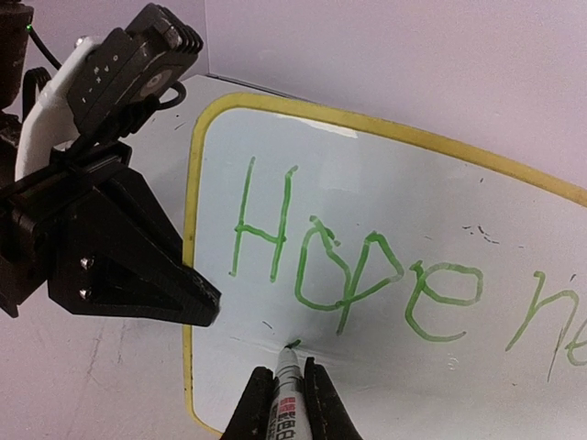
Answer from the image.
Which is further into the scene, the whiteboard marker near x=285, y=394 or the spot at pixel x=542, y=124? The spot at pixel x=542, y=124
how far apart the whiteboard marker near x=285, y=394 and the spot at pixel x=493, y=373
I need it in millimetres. 114 mm
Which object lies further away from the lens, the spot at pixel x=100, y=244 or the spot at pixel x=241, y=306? The spot at pixel x=241, y=306
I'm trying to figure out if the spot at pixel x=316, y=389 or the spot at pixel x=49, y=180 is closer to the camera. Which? The spot at pixel x=316, y=389
